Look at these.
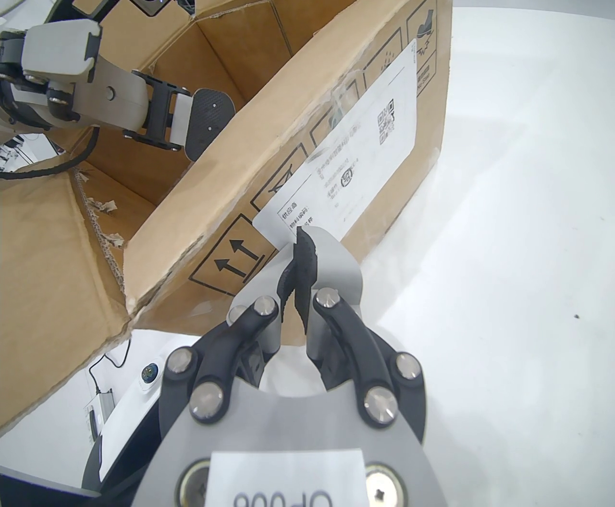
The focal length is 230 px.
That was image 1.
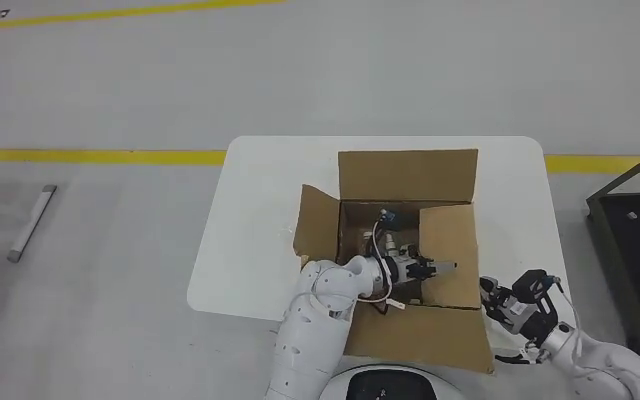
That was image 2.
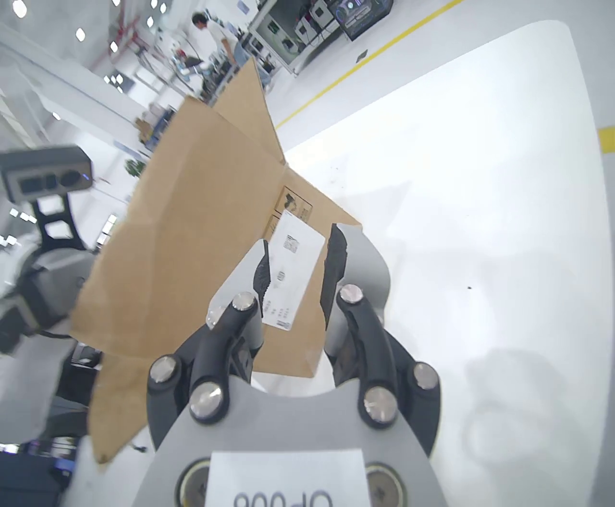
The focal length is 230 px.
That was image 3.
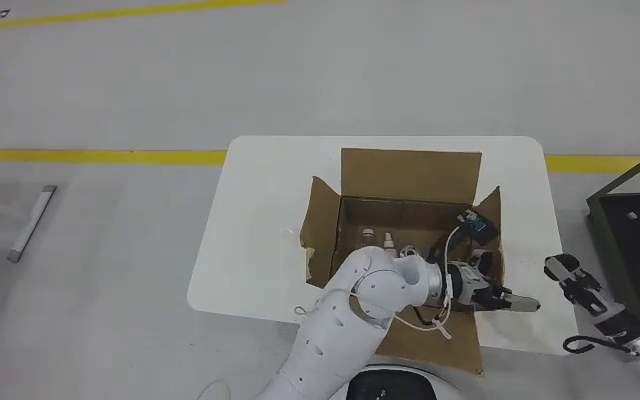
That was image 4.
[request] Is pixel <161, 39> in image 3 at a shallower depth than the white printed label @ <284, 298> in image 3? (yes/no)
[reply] no
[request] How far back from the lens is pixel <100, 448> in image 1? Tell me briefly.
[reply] Approximately 57.0 centimeters.
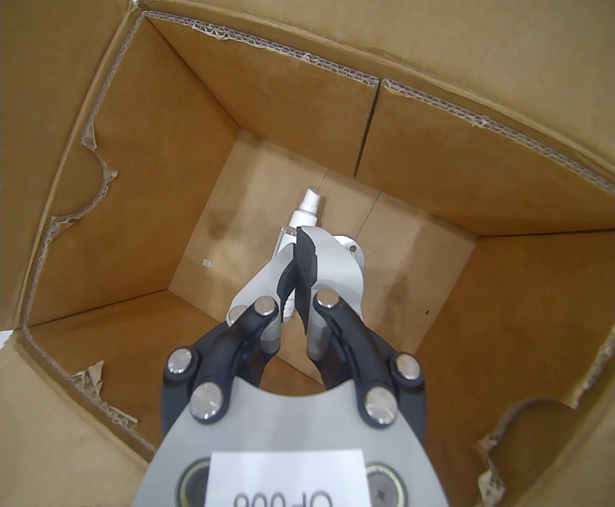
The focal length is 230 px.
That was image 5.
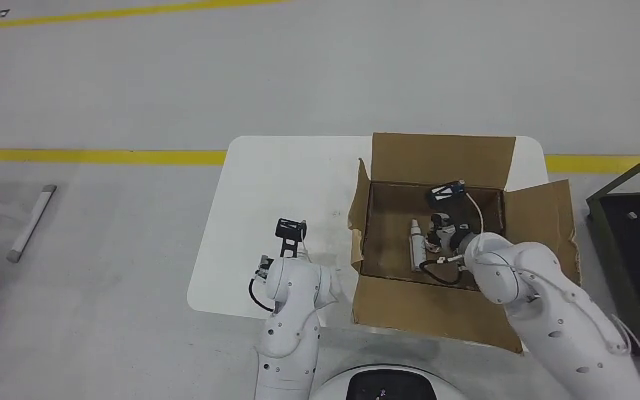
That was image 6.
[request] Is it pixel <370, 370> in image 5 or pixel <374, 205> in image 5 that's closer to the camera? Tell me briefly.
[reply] Pretty sure it's pixel <370, 370> in image 5.
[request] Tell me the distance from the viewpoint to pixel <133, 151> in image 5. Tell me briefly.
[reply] Roughly 16.4 centimeters from the viewpoint.
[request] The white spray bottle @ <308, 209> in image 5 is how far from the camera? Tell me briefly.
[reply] That's 24.0 centimeters.
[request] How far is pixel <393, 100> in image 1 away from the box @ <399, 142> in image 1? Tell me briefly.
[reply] About 3.3 centimeters, straight-line.
